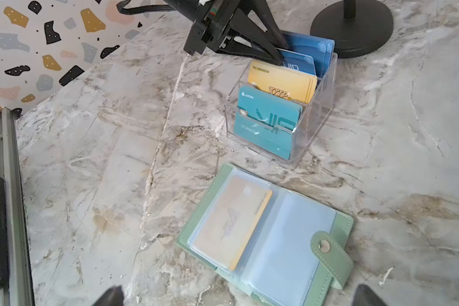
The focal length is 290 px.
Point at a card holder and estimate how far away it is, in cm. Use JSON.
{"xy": [286, 272], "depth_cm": 26.5}
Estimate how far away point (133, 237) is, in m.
0.346
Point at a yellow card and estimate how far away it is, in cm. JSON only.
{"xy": [286, 83], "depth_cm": 34.0}
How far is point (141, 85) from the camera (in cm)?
52.5
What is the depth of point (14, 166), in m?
0.502
